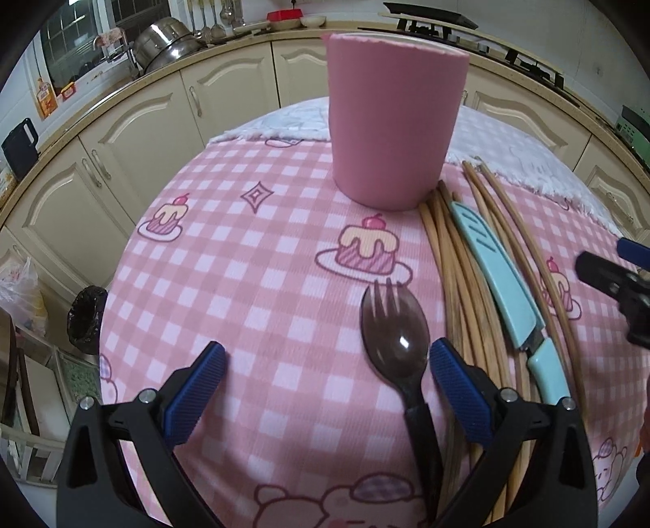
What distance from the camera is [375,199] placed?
15.7cm

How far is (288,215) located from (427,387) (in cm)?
13.2

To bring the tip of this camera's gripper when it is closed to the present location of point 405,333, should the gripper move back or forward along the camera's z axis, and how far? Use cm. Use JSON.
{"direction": "back", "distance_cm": 2.2}

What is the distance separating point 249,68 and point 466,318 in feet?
3.84

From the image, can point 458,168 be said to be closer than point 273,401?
No

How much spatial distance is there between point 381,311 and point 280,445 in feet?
0.26

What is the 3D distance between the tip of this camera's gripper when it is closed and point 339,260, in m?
0.04

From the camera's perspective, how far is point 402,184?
144 mm

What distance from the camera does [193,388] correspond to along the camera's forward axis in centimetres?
7.8

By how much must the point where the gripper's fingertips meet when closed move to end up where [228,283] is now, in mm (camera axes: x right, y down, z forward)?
(-57, -28, 6)

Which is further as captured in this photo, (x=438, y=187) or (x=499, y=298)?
(x=438, y=187)

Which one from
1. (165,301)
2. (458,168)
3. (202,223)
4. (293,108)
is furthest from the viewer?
(293,108)

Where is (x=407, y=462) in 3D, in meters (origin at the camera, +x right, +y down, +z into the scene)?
(0.036, 0.085, 0.084)

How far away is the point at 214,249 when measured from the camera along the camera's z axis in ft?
0.49

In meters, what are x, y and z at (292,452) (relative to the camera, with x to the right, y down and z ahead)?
(-0.016, 0.080, 0.089)

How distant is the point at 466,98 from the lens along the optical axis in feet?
1.65

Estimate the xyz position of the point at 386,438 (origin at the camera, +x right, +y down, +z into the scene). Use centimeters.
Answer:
(2.6, 7.4, 9.1)

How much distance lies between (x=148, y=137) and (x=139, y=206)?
0.29 m

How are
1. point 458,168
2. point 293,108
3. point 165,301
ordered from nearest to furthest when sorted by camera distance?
point 165,301 → point 458,168 → point 293,108

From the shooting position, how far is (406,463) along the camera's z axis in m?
0.08

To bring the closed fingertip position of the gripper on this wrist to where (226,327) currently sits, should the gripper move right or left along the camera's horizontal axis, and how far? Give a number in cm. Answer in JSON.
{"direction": "left", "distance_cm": 5.3}

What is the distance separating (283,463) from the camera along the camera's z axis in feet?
0.28

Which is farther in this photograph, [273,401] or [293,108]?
[293,108]

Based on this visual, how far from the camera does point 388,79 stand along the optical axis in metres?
0.09

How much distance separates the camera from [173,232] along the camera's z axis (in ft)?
0.53

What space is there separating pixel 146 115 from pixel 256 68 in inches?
20.15

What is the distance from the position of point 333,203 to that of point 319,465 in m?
0.15
